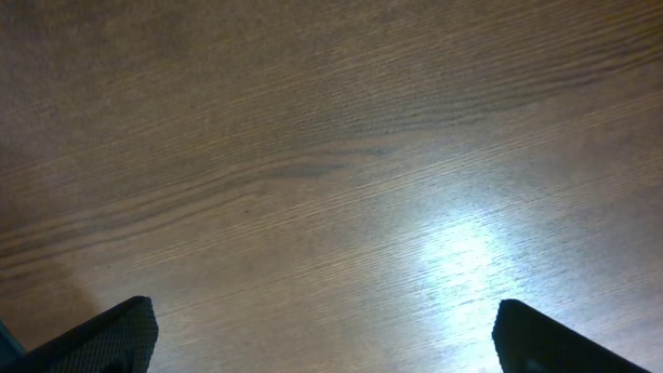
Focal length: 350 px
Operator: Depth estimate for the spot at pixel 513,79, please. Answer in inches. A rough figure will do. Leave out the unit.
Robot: 10
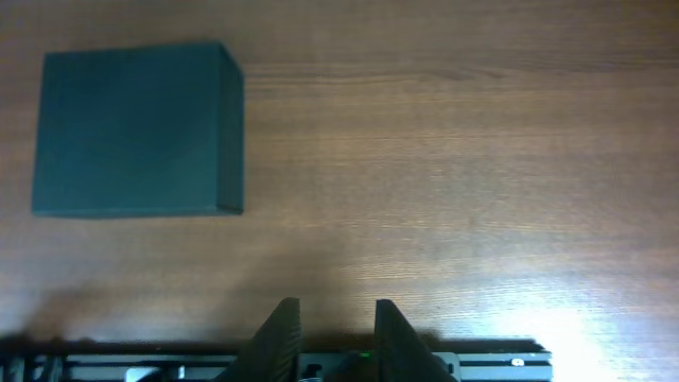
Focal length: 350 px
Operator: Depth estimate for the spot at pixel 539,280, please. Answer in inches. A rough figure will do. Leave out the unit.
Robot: 16
